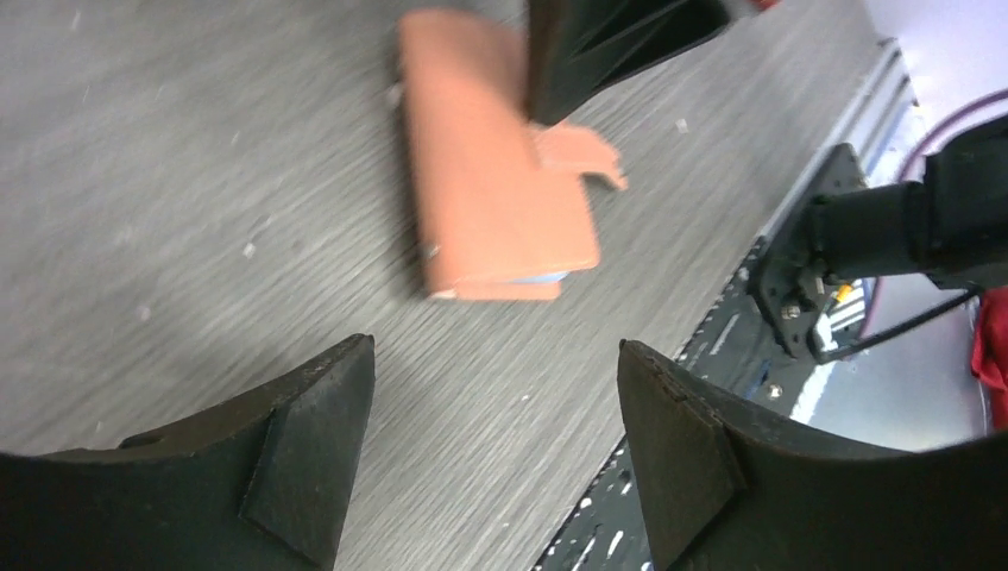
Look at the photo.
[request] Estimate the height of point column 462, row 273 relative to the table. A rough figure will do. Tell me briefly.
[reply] Its height is 3 cm.
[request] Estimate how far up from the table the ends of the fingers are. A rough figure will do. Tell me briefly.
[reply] The tips are 6 cm up.
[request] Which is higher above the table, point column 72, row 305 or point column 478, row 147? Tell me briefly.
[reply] Point column 478, row 147 is higher.
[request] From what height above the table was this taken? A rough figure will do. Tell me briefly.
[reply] It's 18 cm up.
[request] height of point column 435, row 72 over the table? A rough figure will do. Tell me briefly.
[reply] Its height is 2 cm.
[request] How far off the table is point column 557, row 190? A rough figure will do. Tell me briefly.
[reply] Its height is 3 cm.
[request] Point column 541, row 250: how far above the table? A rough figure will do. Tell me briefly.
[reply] Its height is 3 cm.
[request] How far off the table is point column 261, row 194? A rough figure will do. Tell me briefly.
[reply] It's 0 cm up.
